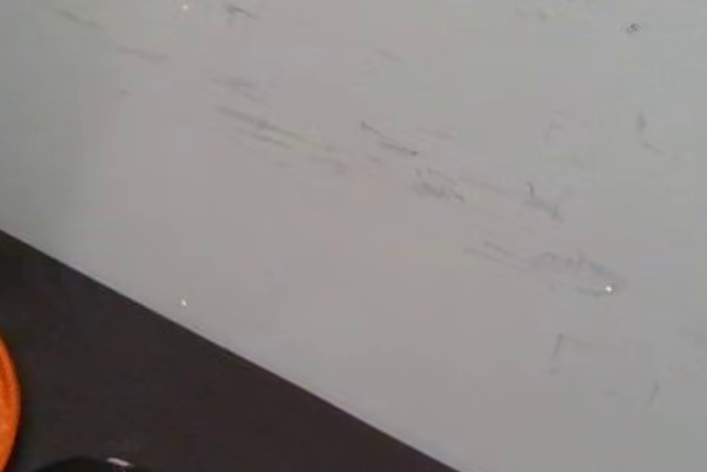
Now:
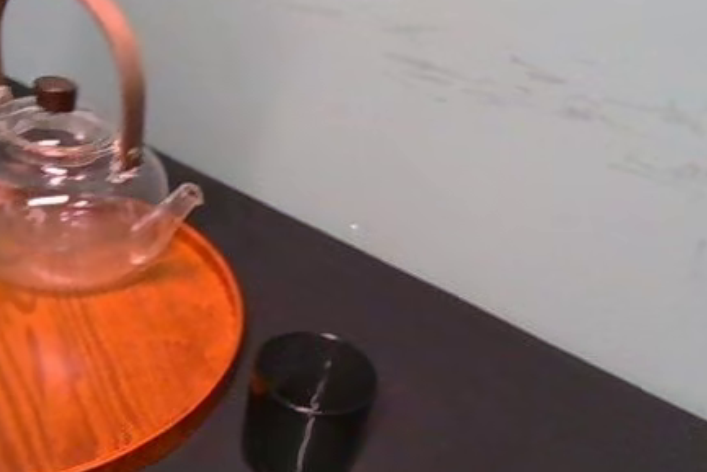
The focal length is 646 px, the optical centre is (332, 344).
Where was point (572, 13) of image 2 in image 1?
[425, 83]
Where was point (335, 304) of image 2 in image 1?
[151, 401]
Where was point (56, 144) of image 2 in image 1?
out of view
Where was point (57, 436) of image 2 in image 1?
out of view
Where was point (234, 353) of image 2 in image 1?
out of view
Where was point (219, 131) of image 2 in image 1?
[21, 183]
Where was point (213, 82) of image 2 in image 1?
[13, 125]
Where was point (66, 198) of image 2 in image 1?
out of view
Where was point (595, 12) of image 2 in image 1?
[449, 83]
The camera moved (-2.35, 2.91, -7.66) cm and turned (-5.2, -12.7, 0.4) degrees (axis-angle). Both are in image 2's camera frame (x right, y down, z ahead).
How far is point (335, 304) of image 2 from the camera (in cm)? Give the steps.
Same point in image 1: (151, 401)
Lens distortion: small
With the camera's turn undone = (151, 401) rotated by (5.2, 12.7, -0.4) degrees = (299, 342)
Disparity in y = 342 - 304 = 38 px
Pixels from centre = 342 - 344 = -2 px
Depth = (focal length * move down - pixels from centre * move ahead) / disparity = (646 * 2.91 - (-2) * (-7.66)) / 38 = (1879.86 - 15.32) / 38 = 1864.54 / 38 = 49.1 cm
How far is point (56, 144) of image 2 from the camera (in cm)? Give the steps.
Same point in image 1: out of view, so can't triangulate
Depth by eye ≈ 39.6 cm
